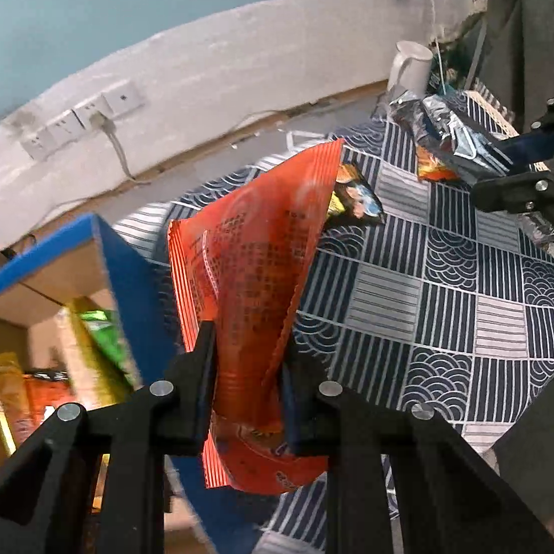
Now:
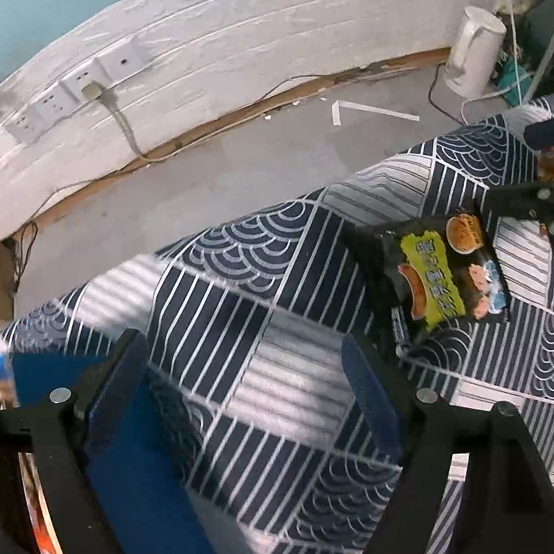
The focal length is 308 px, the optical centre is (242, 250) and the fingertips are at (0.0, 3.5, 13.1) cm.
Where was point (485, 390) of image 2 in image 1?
[382, 272]
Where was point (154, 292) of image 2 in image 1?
[163, 219]
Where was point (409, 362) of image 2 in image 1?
[319, 250]
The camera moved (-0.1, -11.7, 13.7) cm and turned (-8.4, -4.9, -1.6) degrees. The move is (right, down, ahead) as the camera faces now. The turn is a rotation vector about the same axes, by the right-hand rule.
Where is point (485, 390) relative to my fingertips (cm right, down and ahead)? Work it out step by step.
Match in image 1: (382, 272)
Lens distortion: too large to triangulate
Estimated depth ≈ 15.3 cm
Right of the camera ≈ 17.6 cm
Down from the camera ≈ 10.1 cm
From the fingertips = (right, down, depth) - fingertips = (17.6, 10.1, 15.3) - (0.0, 3.5, 13.1) = (17.6, 6.6, 2.2) cm
If I closed now, would that point be between the fingertips? no
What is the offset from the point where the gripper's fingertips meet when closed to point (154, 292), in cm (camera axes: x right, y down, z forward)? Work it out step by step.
Match in image 1: (163, 219)
Lens distortion: small
Corrected for the turn = (163, 219) rotated by (8.4, 4.9, 1.6) degrees = (190, 171)
Shift in y = 171 - 292 = -121 px
Pixels from centre = 171 - 250 = -79 px
Depth = (focal length * move down - pixels from centre * move ahead) / shift = (308 * (-11.7) - (-79) * 13.7) / (-121) = (-3603.6 - (-1082.3)) / (-121) = -2521.3 / (-121) = 20.8 cm
Right of the camera ≈ -6.2 cm
Down from the camera ≈ 2.9 cm
From the fingertips = (right, down, depth) - fingertips = (-6.2, 2.9, 20.8) - (0.0, 3.5, 13.1) = (-6.2, -0.6, 7.7) cm
If I closed now, would that point be between the fingertips? no
